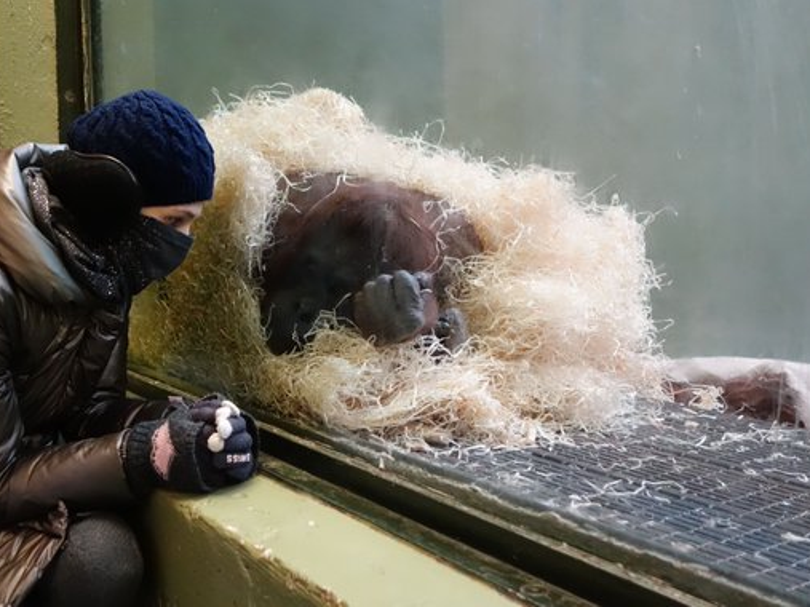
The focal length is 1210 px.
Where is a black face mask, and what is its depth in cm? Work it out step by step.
Location: (150, 253)
Endpoints: (123, 275), (178, 230)
Size in the image = √((178 − 123)² + (275 − 230)²) = 71 px
True size ≈ 11.6 cm
Depth = focal length × true size ÷ size in the image = 1210 × 11.6 ÷ 71 = 197.7 cm
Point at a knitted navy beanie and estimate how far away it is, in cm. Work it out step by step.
Location: (150, 146)
Endpoints: (88, 111), (211, 181)
Size in the image = √((211 − 88)² + (181 − 111)²) = 142 px
True size ≈ 22.6 cm
Depth = focal length × true size ÷ size in the image = 1210 × 22.6 ÷ 142 = 192.6 cm
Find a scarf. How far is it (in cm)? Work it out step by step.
Location: (109, 251)
Endpoints: (32, 211), (168, 273)
Size in the image = √((168 − 32)² + (273 − 211)²) = 149 px
True size ≈ 24.3 cm
Depth = focal length × true size ÷ size in the image = 1210 × 24.3 ÷ 149 = 197.3 cm
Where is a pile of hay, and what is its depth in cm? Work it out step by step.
Location: (510, 291)
Endpoints: (194, 248), (654, 339)
Size in the image = √((654 − 194)² + (339 − 248)²) = 469 px
True size ≈ 90.8 cm
Depth = focal length × true size ÷ size in the image = 1210 × 90.8 ÷ 469 = 234.3 cm
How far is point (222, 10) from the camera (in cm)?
287.0
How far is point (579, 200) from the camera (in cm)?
241.2
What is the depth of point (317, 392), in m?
2.130
